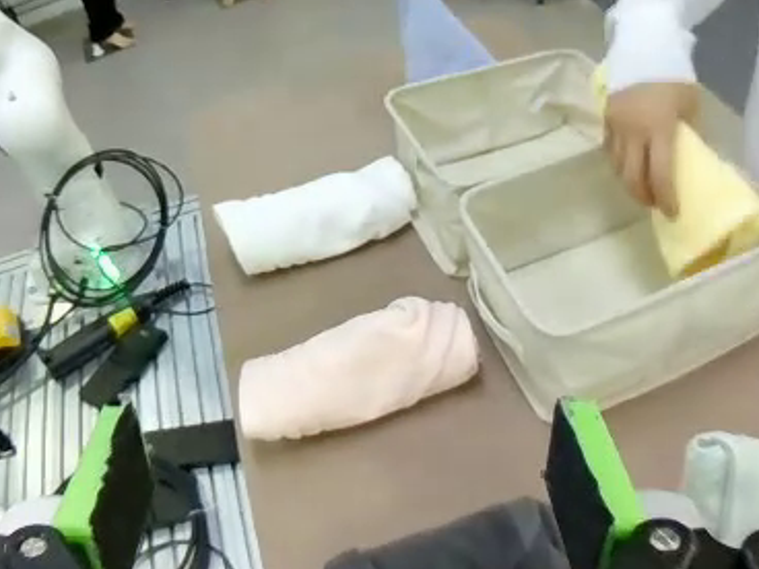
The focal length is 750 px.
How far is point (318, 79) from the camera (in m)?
1.269
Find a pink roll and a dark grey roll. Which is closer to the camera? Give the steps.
Pink roll: pixel (411, 351), depth ~ 69.5 cm
Dark grey roll: pixel (493, 563), depth ~ 52.2 cm
Compare the depths: 52.2 < 69.5
Closer: dark grey roll
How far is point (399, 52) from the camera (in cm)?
128.4
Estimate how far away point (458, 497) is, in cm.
63.8
